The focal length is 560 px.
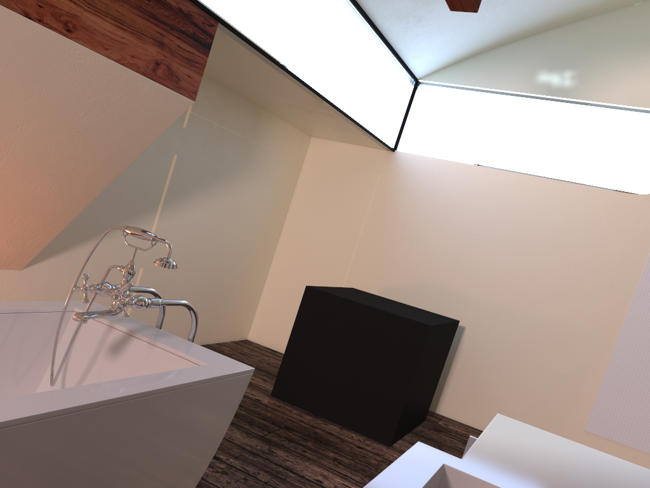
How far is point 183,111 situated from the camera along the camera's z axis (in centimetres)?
252

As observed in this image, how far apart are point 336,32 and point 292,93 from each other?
45 centimetres

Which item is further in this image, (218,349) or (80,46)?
(218,349)

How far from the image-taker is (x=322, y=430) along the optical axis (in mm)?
3374

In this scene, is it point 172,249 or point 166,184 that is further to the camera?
point 172,249

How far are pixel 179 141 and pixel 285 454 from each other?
2.04 m

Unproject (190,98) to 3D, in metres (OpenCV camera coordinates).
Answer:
(-0.60, -0.74, 2.48)

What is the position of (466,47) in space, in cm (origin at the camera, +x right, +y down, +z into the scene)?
(108, -167, 432)

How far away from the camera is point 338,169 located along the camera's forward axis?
487 cm

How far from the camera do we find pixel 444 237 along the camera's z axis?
4.43 meters

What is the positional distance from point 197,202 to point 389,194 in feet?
5.25

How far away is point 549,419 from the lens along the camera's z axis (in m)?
4.05

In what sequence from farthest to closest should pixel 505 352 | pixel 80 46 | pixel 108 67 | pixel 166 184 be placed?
pixel 505 352 → pixel 166 184 → pixel 108 67 → pixel 80 46

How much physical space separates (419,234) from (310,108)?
1377 millimetres

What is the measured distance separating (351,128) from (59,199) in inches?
87.7

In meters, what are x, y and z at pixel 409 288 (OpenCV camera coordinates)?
(0.68, 0.17, 4.52)

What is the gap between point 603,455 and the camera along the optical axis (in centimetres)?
120

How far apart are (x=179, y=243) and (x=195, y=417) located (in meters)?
2.41

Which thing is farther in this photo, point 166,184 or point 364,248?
point 364,248

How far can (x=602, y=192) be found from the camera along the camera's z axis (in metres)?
3.97

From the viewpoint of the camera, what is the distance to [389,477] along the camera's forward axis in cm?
80

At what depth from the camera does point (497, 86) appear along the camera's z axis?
4.37m

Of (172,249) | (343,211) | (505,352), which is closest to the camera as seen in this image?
(172,249)
